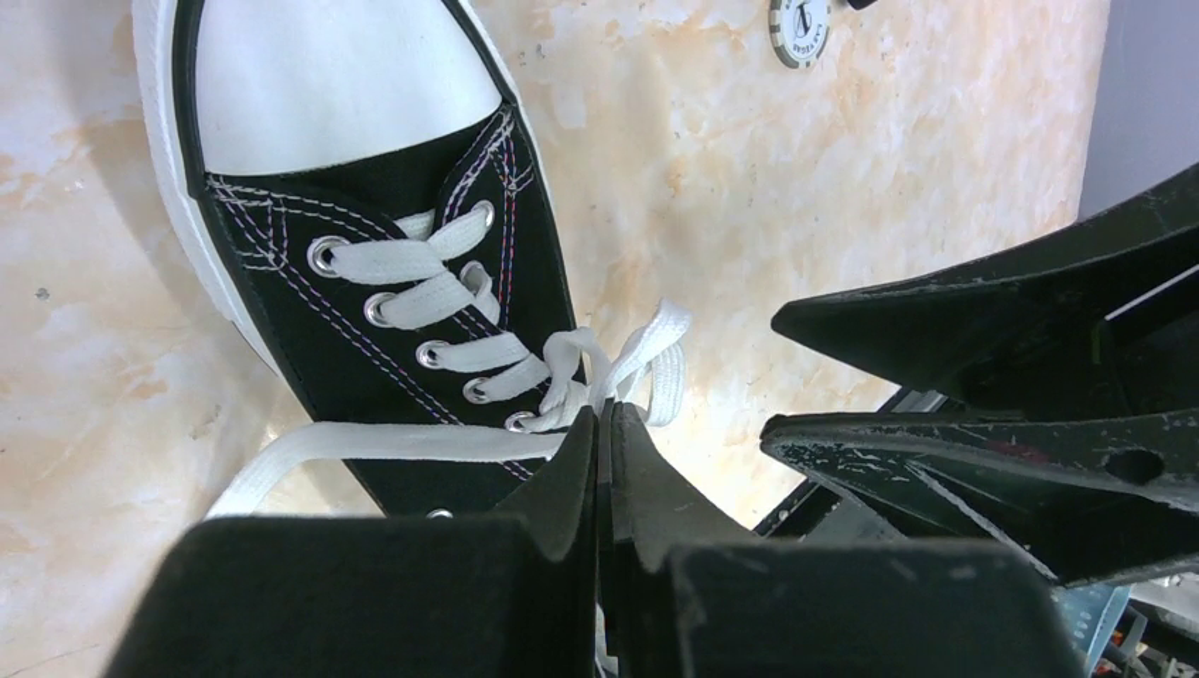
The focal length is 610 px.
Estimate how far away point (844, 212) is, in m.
0.327
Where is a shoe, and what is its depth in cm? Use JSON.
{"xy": [347, 161], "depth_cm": 12.7}
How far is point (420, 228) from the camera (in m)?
0.145
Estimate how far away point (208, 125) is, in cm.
11.6
